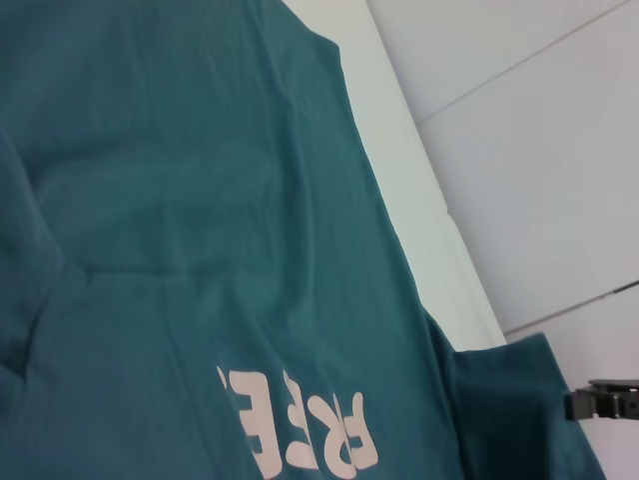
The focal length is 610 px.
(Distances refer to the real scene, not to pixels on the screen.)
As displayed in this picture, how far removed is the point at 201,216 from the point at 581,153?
71.2cm

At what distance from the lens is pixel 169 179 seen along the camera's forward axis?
0.348 m

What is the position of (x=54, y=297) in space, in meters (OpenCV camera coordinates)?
(-0.100, 0.020, 0.237)

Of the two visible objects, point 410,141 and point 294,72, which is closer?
point 294,72

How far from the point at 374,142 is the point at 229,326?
477mm

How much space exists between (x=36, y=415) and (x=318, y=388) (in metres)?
0.200

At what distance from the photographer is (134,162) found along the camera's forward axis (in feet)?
1.071

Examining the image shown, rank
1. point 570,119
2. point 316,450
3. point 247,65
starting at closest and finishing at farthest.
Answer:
point 316,450
point 247,65
point 570,119

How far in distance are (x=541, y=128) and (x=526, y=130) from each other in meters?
0.022

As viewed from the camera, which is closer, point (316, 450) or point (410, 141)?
point (316, 450)

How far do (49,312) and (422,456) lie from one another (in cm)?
32.4

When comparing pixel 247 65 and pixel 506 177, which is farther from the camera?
pixel 506 177

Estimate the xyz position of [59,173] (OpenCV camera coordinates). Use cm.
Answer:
(-11.4, -3.2, 27.5)

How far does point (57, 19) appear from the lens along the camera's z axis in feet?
1.067

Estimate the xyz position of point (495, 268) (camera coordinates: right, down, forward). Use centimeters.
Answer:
(27.9, 3.7, 93.6)

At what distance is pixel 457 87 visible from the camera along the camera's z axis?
1.010m

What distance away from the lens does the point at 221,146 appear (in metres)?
0.418

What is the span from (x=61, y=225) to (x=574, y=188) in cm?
80.1

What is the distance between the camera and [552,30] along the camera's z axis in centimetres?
94.1

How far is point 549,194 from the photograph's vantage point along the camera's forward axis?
35.84 inches

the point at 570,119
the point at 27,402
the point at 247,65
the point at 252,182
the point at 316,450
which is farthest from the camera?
the point at 570,119

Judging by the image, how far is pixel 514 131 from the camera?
950 mm

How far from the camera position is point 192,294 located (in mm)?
321
